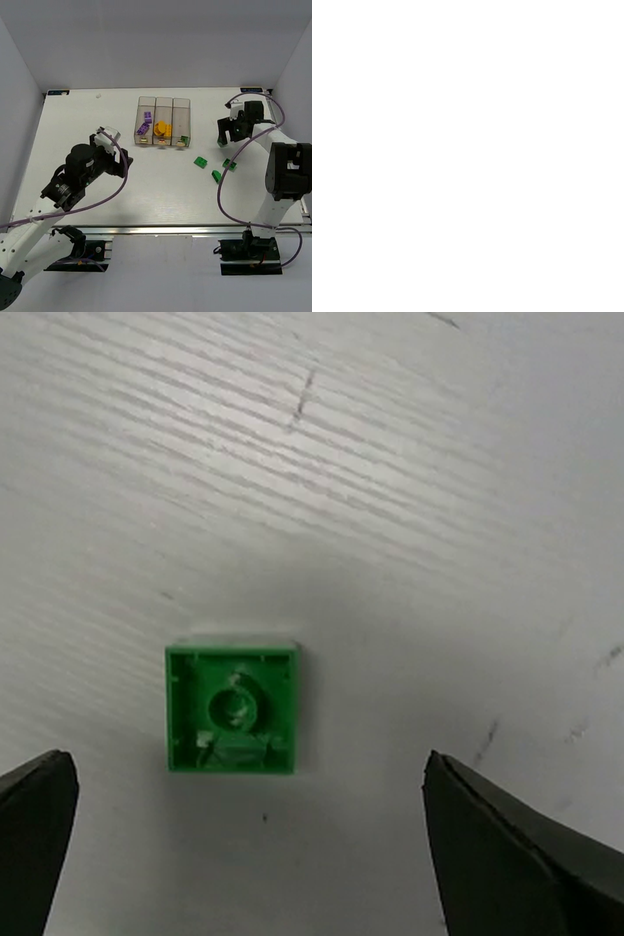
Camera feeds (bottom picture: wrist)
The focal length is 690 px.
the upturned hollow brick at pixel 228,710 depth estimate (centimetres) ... 17
